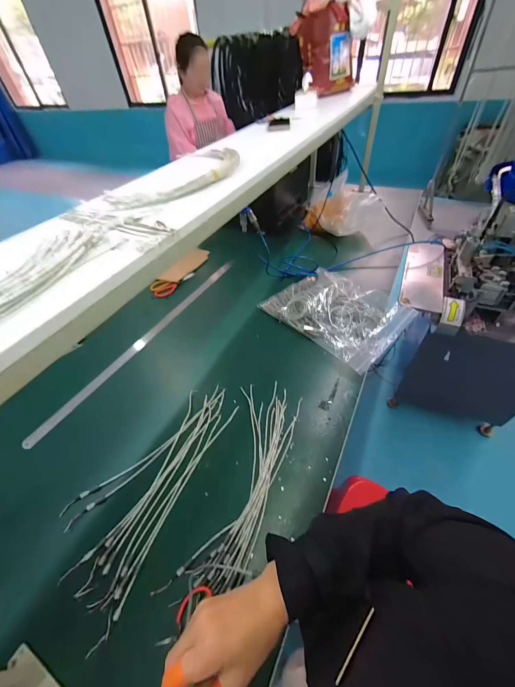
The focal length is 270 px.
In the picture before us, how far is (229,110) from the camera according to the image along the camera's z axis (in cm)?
211.3

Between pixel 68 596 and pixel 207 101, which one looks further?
pixel 207 101

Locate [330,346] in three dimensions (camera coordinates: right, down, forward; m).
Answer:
(0.232, 0.011, 0.870)

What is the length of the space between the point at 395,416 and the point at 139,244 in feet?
4.400

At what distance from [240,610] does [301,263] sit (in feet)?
3.835

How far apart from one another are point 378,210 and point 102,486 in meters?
1.502

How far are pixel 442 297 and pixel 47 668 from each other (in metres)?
1.384

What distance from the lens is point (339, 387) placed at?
79.5 centimetres

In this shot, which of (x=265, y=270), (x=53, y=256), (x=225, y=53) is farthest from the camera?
(x=225, y=53)

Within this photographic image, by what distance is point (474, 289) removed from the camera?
39.46 inches

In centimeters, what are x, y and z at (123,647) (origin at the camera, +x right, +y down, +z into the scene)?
(-23.7, 53.5, 48.3)

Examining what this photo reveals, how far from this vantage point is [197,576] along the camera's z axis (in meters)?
0.527

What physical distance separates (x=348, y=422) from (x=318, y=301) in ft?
1.424

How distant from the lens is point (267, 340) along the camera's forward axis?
3.128 ft

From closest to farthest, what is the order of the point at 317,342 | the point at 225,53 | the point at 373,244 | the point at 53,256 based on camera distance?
1. the point at 53,256
2. the point at 317,342
3. the point at 373,244
4. the point at 225,53

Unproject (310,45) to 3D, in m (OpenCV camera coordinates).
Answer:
(0.236, -1.331, 1.223)

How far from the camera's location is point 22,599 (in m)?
0.529

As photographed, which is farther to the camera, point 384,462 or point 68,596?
point 384,462

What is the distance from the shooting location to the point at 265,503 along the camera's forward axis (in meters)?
0.601

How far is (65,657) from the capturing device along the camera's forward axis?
0.470 m

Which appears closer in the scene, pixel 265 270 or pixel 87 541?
pixel 87 541

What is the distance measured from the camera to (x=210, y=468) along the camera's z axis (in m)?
0.673

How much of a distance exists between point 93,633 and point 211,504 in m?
0.273
